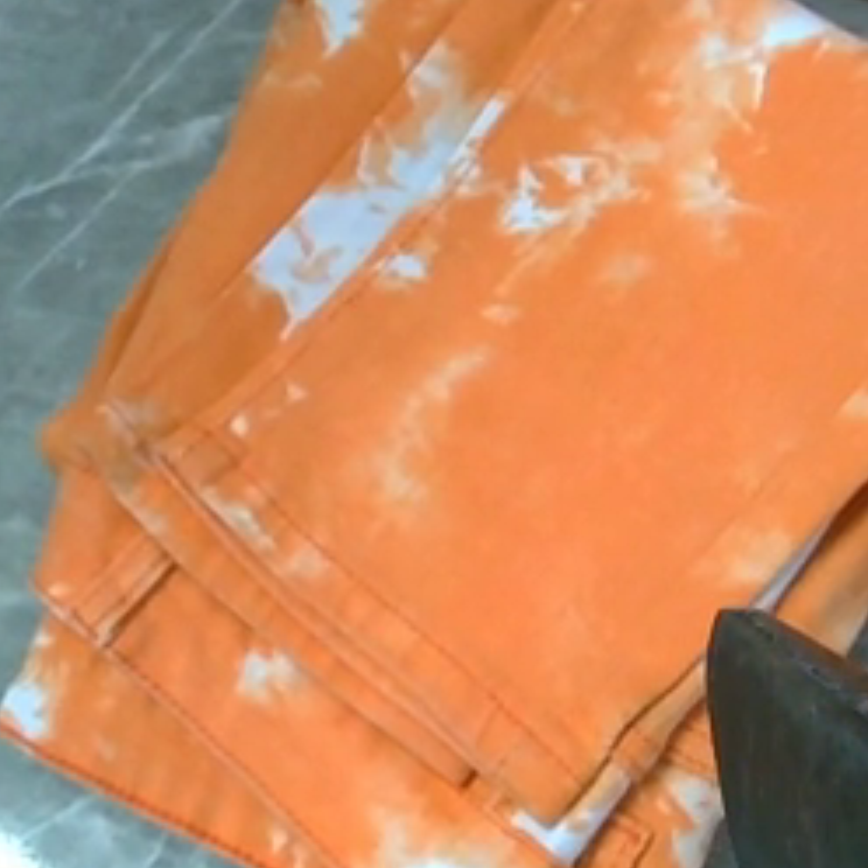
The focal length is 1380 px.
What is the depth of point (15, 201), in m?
0.482
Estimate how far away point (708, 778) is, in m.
0.332
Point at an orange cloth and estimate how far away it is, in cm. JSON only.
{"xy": [596, 306], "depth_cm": 38.0}
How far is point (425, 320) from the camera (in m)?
0.391
